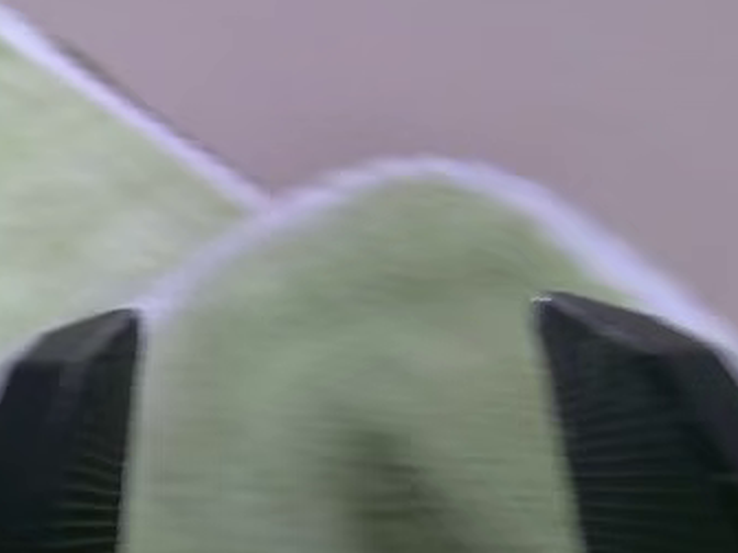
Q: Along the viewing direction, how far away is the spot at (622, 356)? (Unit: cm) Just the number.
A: 8.5
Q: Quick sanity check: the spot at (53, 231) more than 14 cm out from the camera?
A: yes
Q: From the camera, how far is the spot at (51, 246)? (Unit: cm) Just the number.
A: 22.2
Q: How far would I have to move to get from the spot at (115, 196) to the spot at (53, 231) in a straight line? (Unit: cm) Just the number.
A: 2.0
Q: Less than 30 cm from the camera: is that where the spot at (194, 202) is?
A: yes
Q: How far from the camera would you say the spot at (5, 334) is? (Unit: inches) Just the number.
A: 8.0
